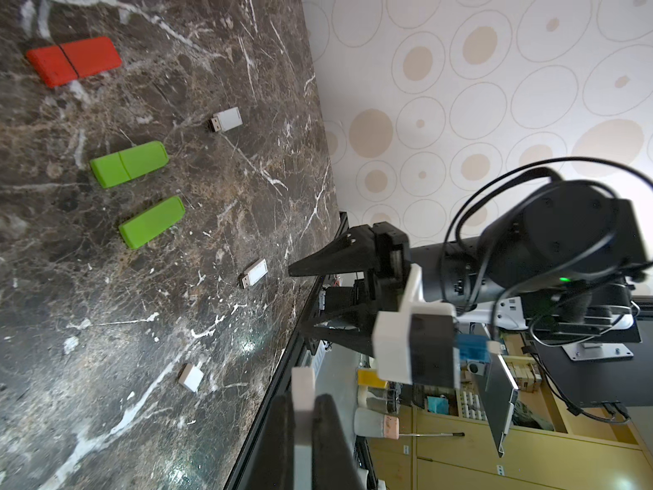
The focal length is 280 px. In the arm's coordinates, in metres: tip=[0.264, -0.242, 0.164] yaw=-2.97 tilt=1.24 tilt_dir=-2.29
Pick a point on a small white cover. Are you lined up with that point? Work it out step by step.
Small white cover: pixel (302, 385)
Spot straight below the gripper: (49, 368)
Error right in the picture ≈ -0.004 m
Error up in the picture ≈ 0.008 m, after correcting for the viewing angle (in raw pixels, the point is below the landing spot)
Picture right, in the arm's axes = (cos(yaw), sin(yaw)) = (cos(-2.97), sin(-2.97)) = (-0.985, -0.171)
Picture up, in the arm's axes = (-sin(yaw), cos(yaw)) = (0.171, -0.985)
Move = error right × picture right + error up × picture up = -0.004 × (-0.985, -0.171) + 0.008 × (0.171, -0.985) = (0.005, -0.007) m
New position = tip + move = (0.264, -0.242) + (0.005, -0.007) = (0.269, -0.249) m
Distance to move = √(0.005² + (-0.007)²) = 0.009 m
Lined up (within 0.02 m)? 0.009 < 0.02, so yes
